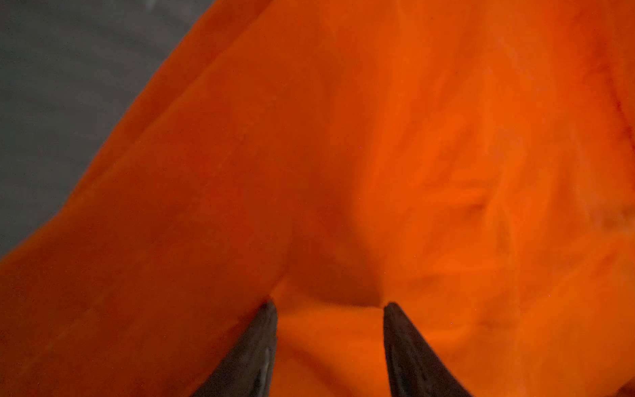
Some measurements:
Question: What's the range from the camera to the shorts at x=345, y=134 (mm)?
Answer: 89 mm from the camera.

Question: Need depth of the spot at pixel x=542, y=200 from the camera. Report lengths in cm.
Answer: Maybe 11.5 cm.

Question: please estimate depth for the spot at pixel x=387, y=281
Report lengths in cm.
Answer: About 10.5 cm.

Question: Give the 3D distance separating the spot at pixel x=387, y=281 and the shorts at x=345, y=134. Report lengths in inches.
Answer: 2.6 in

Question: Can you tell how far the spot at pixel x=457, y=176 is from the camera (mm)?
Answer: It's 102 mm away.

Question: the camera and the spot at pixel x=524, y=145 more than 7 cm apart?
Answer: yes

